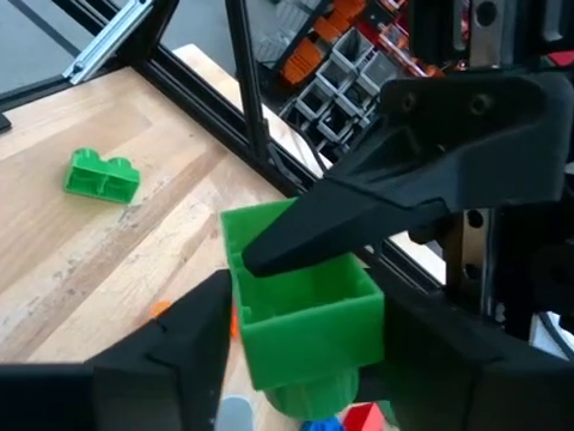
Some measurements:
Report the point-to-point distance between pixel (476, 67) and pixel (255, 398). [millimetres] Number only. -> 320
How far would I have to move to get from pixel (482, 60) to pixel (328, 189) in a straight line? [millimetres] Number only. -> 59
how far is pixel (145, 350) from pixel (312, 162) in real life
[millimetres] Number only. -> 605
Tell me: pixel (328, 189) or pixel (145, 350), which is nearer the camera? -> pixel (145, 350)
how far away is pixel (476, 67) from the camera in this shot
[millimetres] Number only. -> 119
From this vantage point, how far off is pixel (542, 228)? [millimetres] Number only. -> 126
